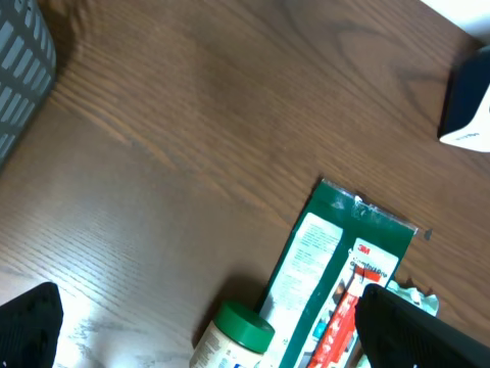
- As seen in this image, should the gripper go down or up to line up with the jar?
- down
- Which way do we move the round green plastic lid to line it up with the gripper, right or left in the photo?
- left
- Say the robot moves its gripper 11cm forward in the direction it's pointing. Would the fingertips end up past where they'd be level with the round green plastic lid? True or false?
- false
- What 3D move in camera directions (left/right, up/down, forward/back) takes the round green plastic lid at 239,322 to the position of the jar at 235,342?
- 0.4cm to the left, 2.0cm down, 0.3cm back
